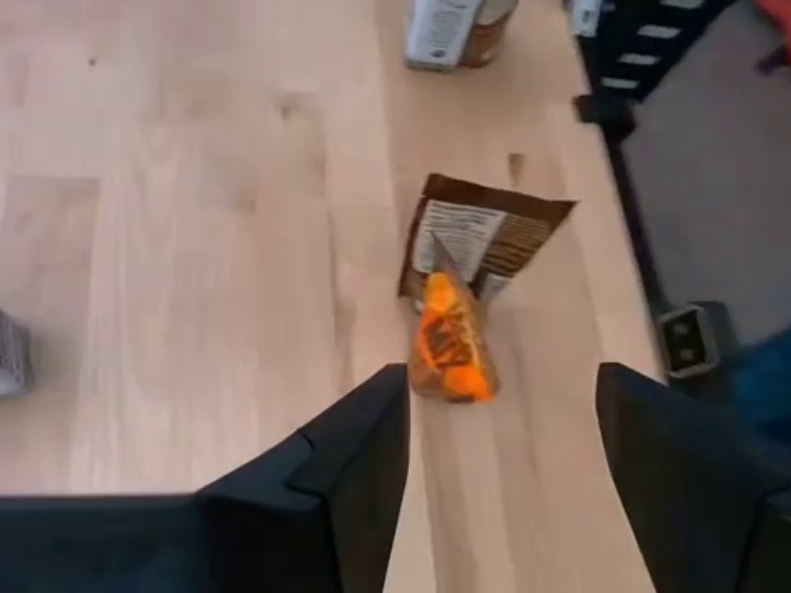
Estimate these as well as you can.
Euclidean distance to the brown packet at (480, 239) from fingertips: 18.5 cm.
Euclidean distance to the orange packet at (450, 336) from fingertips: 18.2 cm.
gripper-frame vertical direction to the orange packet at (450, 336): Down.
